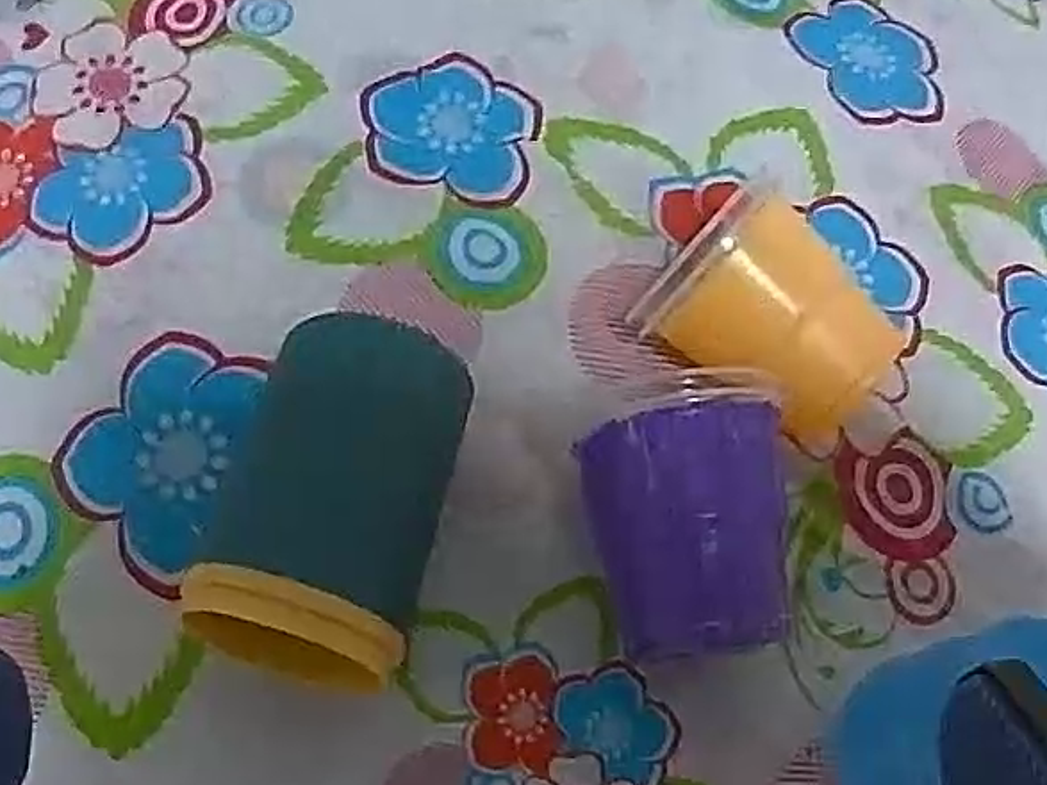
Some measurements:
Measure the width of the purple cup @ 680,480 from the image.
I'd estimate 6.0 centimeters.
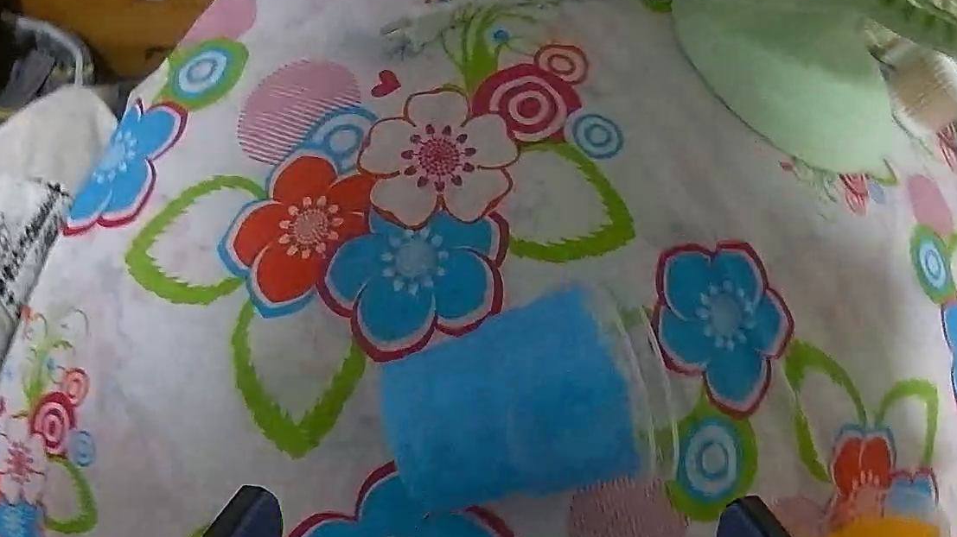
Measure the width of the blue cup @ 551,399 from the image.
I'd estimate 5.8 centimeters.
